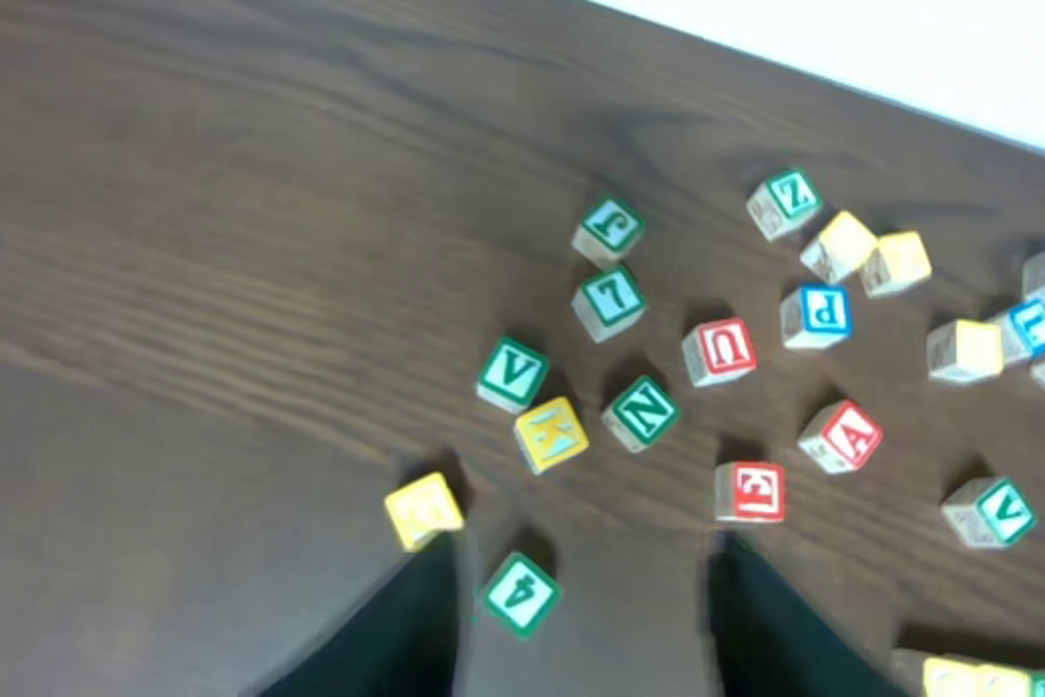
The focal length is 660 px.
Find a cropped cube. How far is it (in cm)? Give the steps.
Position in the image: (837, 254)
Edge pixels: (816, 273), (863, 226)
Apparent span = sqrt((863 - 816)**2 + (273 - 226)**2) = 66 px
True span ~ 4.0 cm
Depth = focal length * true span / apparent span = 660 * 4.0 / 66 = 40.0 cm
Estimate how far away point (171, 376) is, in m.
0.352
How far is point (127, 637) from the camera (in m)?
0.314
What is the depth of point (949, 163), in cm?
47.8
